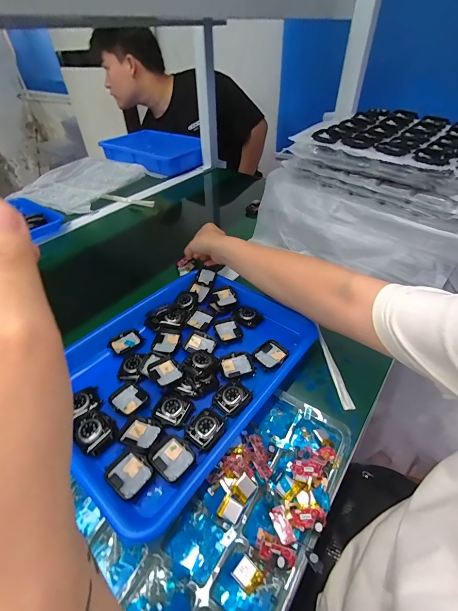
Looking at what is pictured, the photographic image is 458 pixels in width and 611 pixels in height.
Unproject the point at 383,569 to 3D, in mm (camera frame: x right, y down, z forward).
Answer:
(155, 264, 302)

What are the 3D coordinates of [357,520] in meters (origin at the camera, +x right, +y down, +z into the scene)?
(0.168, 0.282, 0.395)

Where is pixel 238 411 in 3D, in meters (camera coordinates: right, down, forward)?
(0.011, 0.121, 0.346)

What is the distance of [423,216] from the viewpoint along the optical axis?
0.427 metres

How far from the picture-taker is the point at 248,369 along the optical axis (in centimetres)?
38.8

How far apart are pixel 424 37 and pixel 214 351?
52.9 centimetres

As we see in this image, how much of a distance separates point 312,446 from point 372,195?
368 mm

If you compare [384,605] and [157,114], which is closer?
[384,605]

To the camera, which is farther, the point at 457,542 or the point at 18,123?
the point at 18,123

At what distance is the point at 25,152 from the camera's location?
2.258 m

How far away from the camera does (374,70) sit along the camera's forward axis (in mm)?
558

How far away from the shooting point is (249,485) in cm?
29.6

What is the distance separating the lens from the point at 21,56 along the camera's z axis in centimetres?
175.2

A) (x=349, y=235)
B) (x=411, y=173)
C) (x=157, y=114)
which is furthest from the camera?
(x=157, y=114)

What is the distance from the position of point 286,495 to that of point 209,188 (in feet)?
3.014

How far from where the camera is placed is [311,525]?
273 mm

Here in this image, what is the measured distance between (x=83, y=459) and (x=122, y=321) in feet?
0.622

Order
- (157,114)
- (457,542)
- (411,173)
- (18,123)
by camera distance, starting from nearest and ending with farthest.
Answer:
(457,542), (411,173), (157,114), (18,123)

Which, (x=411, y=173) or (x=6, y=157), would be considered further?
(x=6, y=157)

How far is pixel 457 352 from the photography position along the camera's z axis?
0.242 meters

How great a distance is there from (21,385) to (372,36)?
70.1 cm

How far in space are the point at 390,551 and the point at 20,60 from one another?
2672mm

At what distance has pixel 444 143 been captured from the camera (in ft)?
1.456
